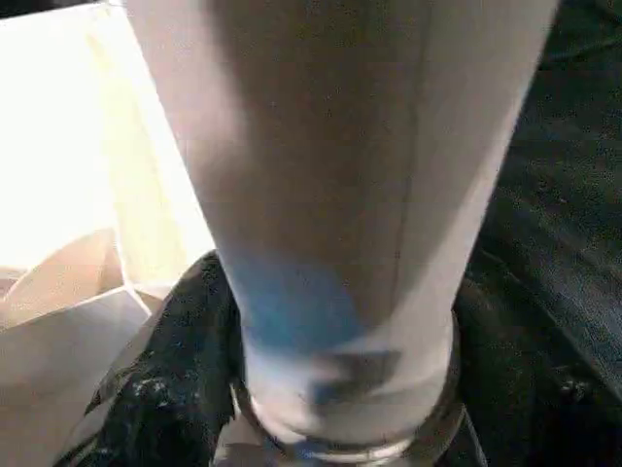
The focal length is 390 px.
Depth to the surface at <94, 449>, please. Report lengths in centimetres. Roughly 5 centimetres.
